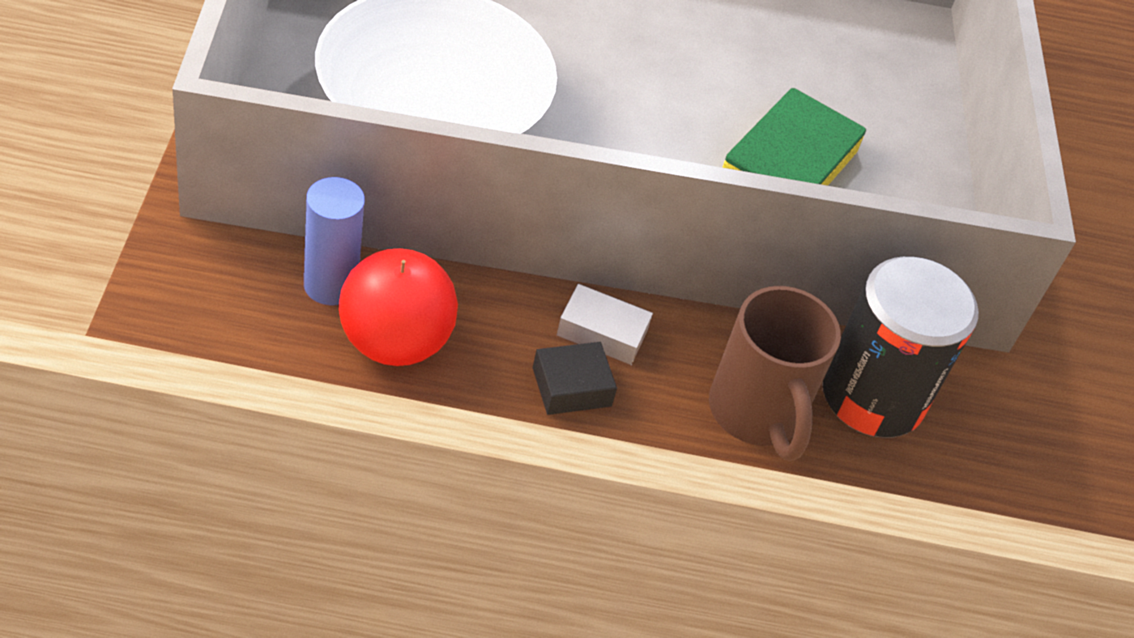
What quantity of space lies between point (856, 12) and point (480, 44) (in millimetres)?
349

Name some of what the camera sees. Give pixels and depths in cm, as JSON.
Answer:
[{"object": "block", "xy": [604, 323], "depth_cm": 105.3}, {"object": "sponge", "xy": [798, 142], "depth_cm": 118.5}]

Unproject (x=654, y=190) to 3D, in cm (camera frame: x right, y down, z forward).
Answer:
(5.8, -8.5, 102.3)

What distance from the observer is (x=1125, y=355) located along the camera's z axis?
1.134 meters

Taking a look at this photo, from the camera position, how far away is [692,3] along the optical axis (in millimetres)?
1313

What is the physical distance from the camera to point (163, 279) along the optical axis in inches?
41.07

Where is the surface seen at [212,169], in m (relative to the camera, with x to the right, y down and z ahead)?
(-0.239, -0.101, 1.043)

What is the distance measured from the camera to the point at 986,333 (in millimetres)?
1105

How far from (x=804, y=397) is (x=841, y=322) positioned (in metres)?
0.159

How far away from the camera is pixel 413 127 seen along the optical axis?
1.000 meters

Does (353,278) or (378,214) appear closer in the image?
(353,278)

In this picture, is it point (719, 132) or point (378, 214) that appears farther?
point (719, 132)

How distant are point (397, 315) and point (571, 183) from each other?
0.488 feet

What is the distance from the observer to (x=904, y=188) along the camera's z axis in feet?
3.962

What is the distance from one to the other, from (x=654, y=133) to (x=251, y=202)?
324 millimetres

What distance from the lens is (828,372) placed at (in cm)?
105.6

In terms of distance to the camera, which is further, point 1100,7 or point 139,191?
point 139,191

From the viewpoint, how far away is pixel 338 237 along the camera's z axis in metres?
0.999
